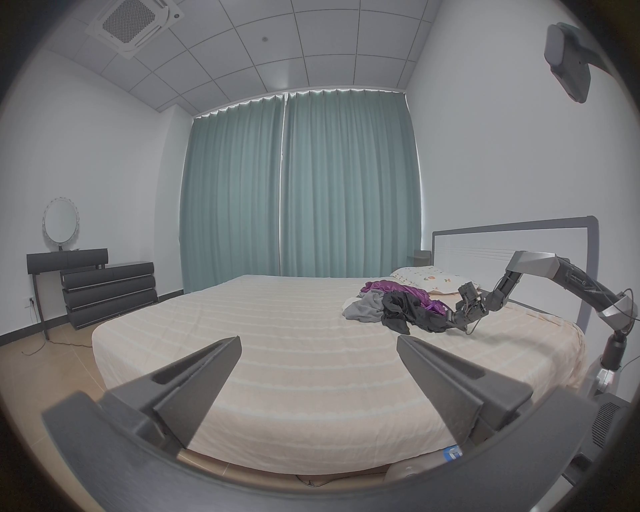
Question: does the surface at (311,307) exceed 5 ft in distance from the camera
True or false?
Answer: False.

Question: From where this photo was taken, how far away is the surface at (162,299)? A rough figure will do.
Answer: Approximately 6 ft.

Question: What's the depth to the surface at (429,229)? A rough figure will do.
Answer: Approximately 6 ft.

